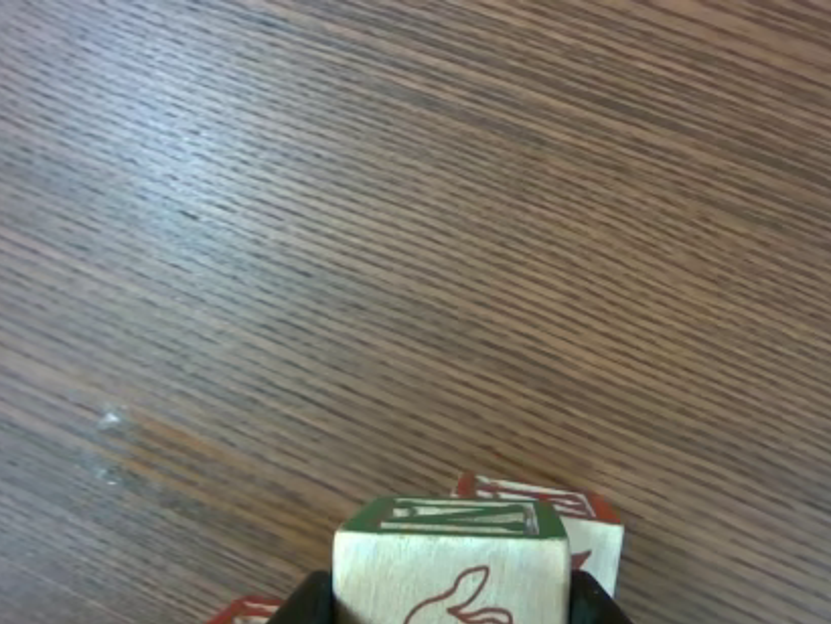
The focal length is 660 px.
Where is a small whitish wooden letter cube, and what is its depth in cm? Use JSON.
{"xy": [450, 566], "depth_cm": 8.4}
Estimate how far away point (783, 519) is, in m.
0.137
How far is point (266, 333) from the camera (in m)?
0.147
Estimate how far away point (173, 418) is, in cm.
14.9
